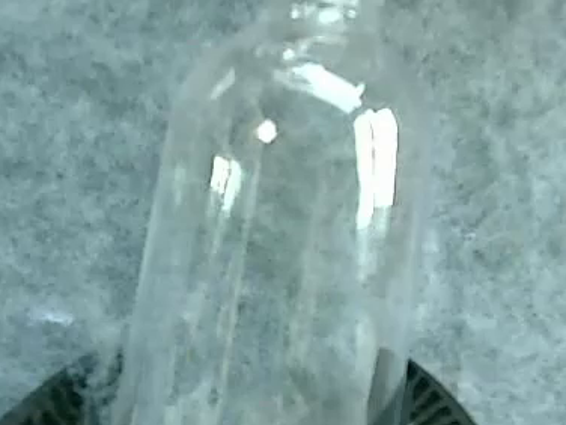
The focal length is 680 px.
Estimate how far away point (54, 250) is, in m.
0.120
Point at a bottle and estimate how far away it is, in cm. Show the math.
Pixel: (265, 354)
Edges: (145, 251), (410, 302)
Span in the image = √((410 − 145)² + (302 − 251)²) = 270 px
Real span ≈ 5.2 cm
Depth = focal length × real span / span in the image = 680 × 5.2 / 270 = 13.1 cm
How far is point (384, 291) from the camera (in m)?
0.137
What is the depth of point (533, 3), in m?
0.142
